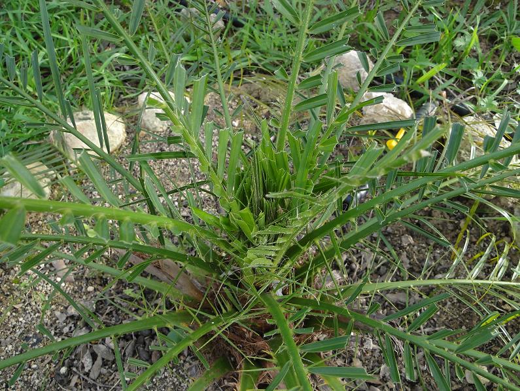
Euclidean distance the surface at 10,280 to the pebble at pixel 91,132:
0.4m.
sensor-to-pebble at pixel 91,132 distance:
1.6m.
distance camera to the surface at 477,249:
1.5m.
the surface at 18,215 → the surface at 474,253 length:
1.0m.
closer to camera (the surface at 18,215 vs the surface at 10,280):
The surface at 18,215.
